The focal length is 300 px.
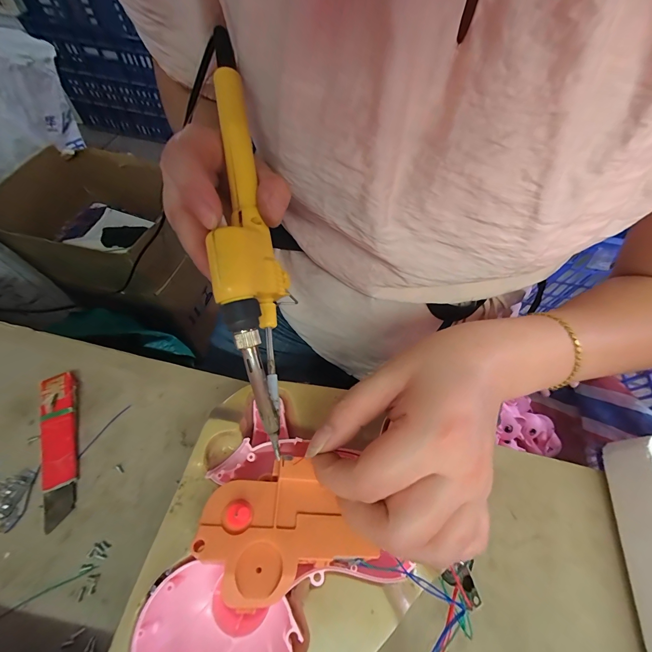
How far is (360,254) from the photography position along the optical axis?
0.242 meters

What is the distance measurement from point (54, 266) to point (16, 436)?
673mm

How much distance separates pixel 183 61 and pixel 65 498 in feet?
1.114

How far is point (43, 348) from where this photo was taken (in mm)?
251

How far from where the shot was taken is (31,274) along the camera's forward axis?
0.631 metres

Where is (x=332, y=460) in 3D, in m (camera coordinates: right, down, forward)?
(0.003, 0.061, 0.136)

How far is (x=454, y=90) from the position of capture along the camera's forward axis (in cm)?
15.3

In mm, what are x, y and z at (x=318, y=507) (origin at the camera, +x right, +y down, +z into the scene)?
(-4, 92, 152)

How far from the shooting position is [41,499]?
200 mm

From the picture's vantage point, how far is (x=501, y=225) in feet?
0.570

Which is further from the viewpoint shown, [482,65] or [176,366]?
[176,366]

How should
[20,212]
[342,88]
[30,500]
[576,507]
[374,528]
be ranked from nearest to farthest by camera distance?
[374,528], [342,88], [30,500], [576,507], [20,212]

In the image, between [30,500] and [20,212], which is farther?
[20,212]

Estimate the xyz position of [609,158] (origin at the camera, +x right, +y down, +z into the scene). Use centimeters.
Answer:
(13.4, -7.9, 14.2)

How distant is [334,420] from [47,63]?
41.63 inches

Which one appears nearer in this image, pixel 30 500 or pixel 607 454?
pixel 30 500

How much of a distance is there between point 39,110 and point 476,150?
1.031 meters

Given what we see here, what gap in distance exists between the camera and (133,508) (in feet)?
0.662

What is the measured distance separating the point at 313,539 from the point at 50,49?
1.140m

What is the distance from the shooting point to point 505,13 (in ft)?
0.424

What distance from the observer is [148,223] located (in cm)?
77.4

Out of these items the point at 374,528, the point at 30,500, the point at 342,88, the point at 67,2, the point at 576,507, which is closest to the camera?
the point at 374,528

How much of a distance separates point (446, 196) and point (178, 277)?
27.55 inches
